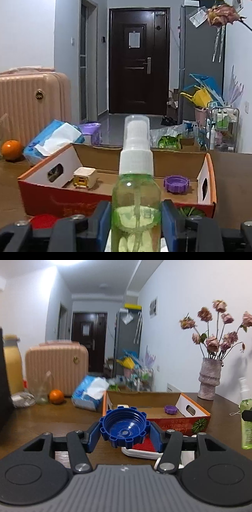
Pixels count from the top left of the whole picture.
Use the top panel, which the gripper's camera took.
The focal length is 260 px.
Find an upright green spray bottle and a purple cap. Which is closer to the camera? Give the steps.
Upright green spray bottle: pixel (135, 207), depth ≈ 13.0 cm
Purple cap: pixel (176, 183), depth ≈ 53.2 cm
Comparison: 13.0 < 53.2
Answer: upright green spray bottle
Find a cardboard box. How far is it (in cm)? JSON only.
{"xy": [89, 199], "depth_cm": 38.8}
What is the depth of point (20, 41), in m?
2.764
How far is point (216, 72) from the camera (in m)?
3.003
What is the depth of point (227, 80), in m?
2.729
